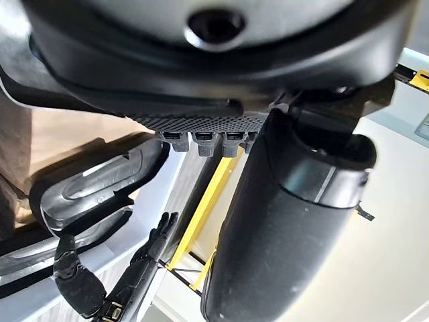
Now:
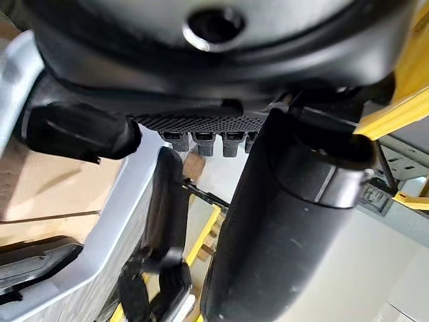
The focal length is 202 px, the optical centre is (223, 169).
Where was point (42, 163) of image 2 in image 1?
[57, 122]
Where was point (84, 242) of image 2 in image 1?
[135, 204]
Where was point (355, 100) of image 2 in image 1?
on the gripper
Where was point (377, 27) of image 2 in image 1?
on the gripper
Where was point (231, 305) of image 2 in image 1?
on the gripper
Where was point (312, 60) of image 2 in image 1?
on the gripper
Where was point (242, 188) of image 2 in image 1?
on the gripper
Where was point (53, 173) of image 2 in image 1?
[76, 134]
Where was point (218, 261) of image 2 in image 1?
on the gripper
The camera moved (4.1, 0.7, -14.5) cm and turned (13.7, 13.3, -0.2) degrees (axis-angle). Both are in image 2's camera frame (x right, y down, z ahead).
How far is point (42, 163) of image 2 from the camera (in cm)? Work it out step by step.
Same point in image 1: (57, 122)
Lens distortion: small
Corrected for the turn = (57, 122) rotated by (-13.7, -13.3, 0.2) degrees = (-34, 165)
Shift in x = -34 - 42 = -76 px
Pixels from centre = -34 - 223 = -257 px
Depth = (focal length * move right - pixels from centre * move ahead) / shift = (202 * 4.1 - (-257) * (-14.5)) / (-76) = (828.2 - 3726.5) / (-76) = -2898.3 / (-76) = 38.1 cm
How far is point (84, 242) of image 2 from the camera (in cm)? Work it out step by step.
Same point in image 1: (135, 204)
Lens distortion: small
Corrected for the turn = (135, 204) rotated by (-13.7, -13.3, 0.2) degrees = (60, 267)
Shift in y = 267 - 242 = 25 px
Pixels from centre = 267 - 169 = 98 px
Depth = (focal length * move down - pixels from centre * move ahead) / shift = (202 * 0.7 - 98 * (-14.5)) / 25 = (141.4 - (-1421)) / 25 = 1562.4 / 25 = 62.5 cm
